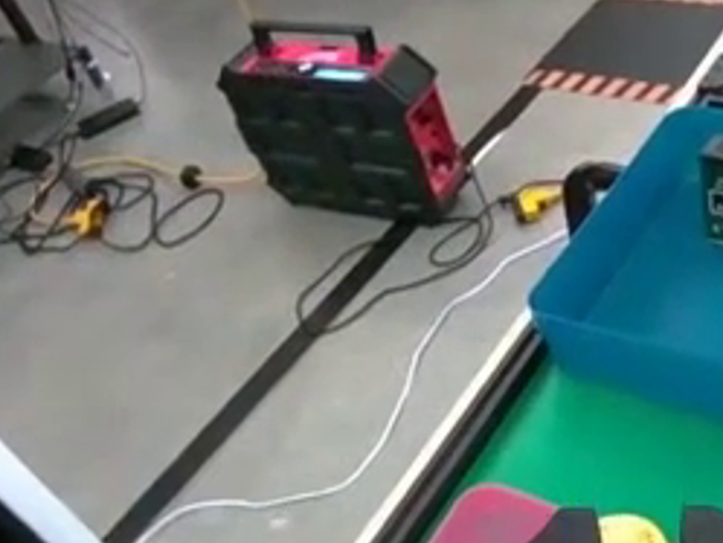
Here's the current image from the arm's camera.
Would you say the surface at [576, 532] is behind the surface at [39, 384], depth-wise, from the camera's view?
nope

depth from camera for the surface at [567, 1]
about 300 cm

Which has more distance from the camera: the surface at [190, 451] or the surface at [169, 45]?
the surface at [169, 45]

